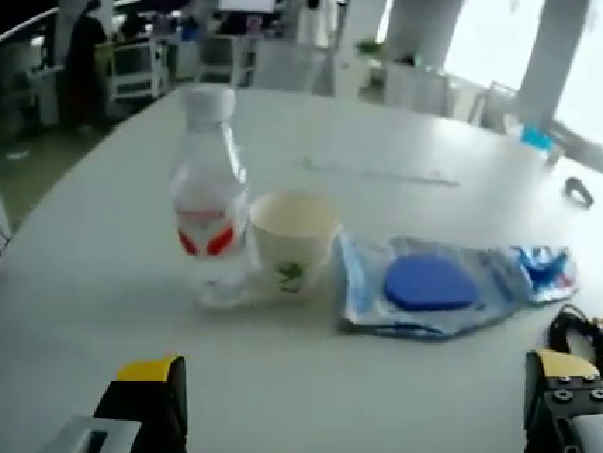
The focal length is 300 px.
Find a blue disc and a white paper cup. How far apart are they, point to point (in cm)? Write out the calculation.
Blue disc: at (420, 280), depth: about 30.0 cm
White paper cup: at (298, 244), depth: about 21.5 cm
Difference across the image: about 12.0 cm
Depth difference = 30.0 - 21.5 = 8.5 cm
Straight-line distance = sqrt(difference across the image^2 + depth difference^2) = sqrt(12.0^2 + 8.5^2) = 14.7 cm
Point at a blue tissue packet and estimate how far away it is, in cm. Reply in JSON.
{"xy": [517, 276], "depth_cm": 32.2}
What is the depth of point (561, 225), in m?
0.534
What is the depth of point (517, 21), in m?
2.360
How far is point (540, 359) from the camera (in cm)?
8.2
